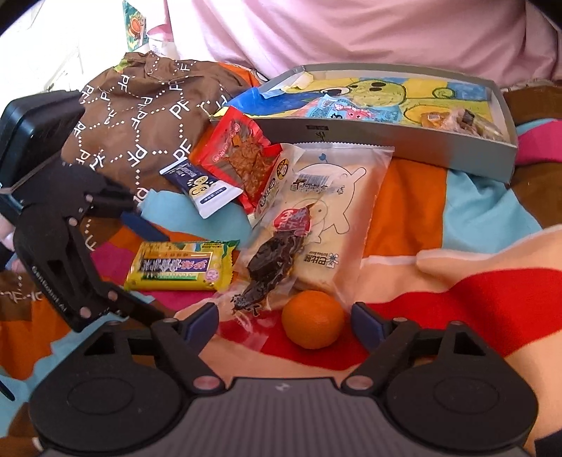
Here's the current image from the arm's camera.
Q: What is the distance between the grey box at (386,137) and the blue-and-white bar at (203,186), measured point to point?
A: 18.2 cm
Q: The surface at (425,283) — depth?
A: 15.1 cm
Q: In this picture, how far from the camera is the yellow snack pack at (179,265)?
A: 21.4 cm
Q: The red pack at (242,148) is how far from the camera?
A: 25.6 cm
